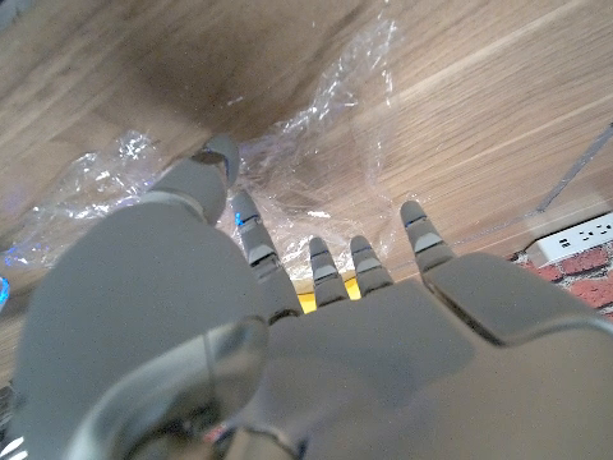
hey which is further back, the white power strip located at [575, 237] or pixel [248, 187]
the white power strip located at [575, 237]

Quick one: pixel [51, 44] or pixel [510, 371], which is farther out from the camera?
pixel [51, 44]

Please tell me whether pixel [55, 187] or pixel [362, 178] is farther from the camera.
pixel [362, 178]

